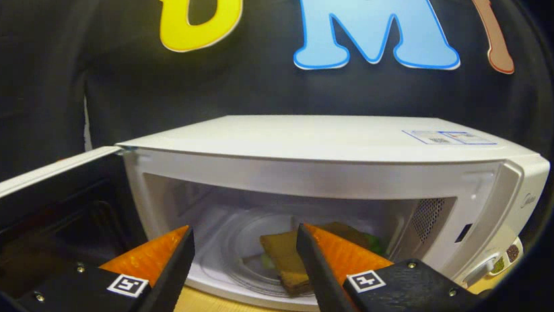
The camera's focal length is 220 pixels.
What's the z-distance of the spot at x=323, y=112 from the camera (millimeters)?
426mm
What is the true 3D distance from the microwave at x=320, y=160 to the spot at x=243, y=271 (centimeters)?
22.2cm
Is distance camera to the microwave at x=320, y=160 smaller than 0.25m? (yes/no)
Yes
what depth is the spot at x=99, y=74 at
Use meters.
0.570m
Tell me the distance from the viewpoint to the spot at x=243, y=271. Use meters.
0.251m
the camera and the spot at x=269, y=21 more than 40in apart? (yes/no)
No
